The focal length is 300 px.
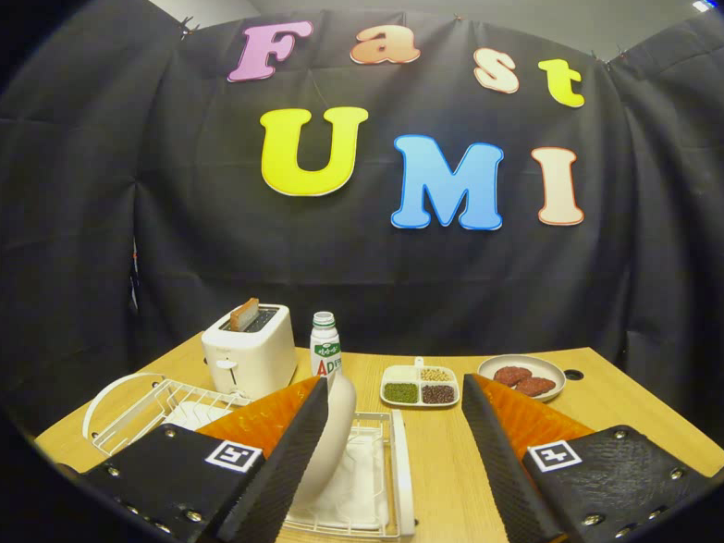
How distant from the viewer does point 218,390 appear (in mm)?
463

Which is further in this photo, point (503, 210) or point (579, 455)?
point (503, 210)

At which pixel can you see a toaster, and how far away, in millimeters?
(251, 350), 441 millimeters

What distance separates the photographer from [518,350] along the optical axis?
84.7 centimetres

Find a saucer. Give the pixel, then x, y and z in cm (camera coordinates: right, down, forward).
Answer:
[533, 364], at (37.4, 24.4, 57.0)

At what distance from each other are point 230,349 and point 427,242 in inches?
23.77

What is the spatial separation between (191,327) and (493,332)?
0.953 meters

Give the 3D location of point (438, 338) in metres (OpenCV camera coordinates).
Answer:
(0.226, 0.232, 0.870)

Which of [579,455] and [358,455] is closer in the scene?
[579,455]

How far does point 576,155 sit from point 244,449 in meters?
1.142

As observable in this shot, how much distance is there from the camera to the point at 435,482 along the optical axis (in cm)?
30.2

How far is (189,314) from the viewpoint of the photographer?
2.781ft

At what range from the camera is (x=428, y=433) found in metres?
0.418

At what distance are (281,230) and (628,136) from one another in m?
1.295

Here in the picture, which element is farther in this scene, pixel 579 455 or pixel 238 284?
pixel 238 284

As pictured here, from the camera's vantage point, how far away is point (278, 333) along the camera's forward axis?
53.8cm

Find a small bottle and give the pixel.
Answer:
(325, 344)

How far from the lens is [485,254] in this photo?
82.9 centimetres

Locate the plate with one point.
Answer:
(331,439)

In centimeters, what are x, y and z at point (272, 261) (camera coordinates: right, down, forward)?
(-25.6, -3.1, 83.5)

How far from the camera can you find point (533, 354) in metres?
0.663
